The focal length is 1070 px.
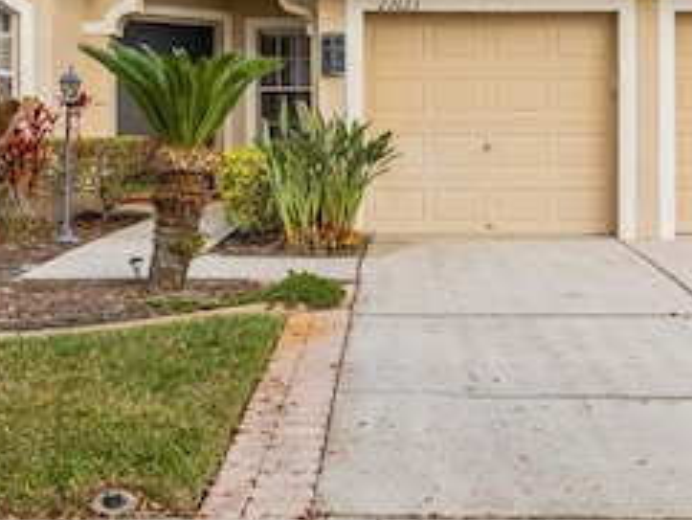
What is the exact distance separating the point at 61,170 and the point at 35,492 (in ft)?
29.1

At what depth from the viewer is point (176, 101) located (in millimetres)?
7569

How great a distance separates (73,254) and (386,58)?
361cm

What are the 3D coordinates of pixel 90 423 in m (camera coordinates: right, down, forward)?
(-1.06, 0.67, 4.72)

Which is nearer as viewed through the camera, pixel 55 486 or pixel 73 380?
pixel 55 486

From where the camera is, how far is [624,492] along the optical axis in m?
4.02

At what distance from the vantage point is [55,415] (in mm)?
4864

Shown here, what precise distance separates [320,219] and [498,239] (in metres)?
1.92

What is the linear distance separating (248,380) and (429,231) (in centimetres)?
588

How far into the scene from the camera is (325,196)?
32.6 feet

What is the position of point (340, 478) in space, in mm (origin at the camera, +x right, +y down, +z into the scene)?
(-13, 813, 4228)

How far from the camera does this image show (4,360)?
5.90 m

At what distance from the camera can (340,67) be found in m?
10.7

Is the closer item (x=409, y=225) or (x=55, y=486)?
(x=55, y=486)

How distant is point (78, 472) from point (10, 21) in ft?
36.8

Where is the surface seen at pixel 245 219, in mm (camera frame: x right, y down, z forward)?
(-968, -414, 10609)

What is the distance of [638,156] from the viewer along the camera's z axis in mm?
10623

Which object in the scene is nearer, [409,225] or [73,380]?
[73,380]

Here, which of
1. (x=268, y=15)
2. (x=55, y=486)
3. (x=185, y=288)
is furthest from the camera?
(x=268, y=15)

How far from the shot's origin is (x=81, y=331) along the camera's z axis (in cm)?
668

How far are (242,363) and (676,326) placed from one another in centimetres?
280

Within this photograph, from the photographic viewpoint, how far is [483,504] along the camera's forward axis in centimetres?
395

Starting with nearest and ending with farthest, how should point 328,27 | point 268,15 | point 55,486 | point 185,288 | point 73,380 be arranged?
1. point 55,486
2. point 73,380
3. point 185,288
4. point 328,27
5. point 268,15
